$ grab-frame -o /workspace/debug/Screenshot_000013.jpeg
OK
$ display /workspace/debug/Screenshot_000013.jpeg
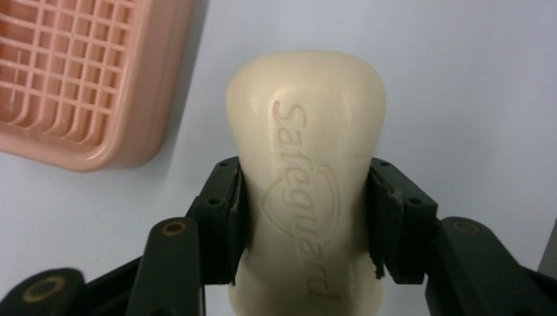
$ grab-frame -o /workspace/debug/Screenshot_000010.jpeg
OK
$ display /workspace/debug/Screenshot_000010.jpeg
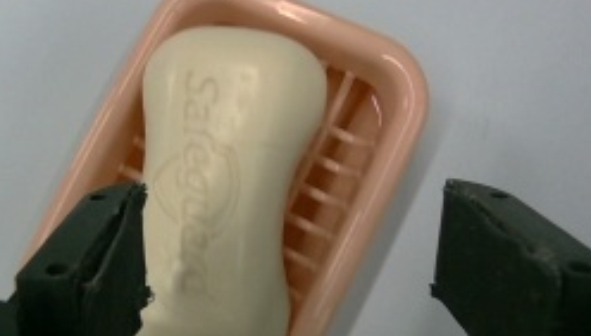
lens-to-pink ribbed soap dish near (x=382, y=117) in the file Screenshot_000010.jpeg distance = 15.4 centimeters
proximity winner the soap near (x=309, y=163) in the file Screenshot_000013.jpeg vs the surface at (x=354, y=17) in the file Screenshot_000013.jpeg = the soap near (x=309, y=163) in the file Screenshot_000013.jpeg
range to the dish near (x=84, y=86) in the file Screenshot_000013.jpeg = 13.0 centimeters
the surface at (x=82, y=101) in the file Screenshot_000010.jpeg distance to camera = 18.1 centimeters
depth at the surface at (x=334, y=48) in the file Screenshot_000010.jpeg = 15.0 centimeters
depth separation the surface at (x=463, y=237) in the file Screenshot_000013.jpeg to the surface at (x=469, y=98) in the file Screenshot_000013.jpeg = 7.5 centimeters
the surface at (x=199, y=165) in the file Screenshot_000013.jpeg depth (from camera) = 14.5 centimeters
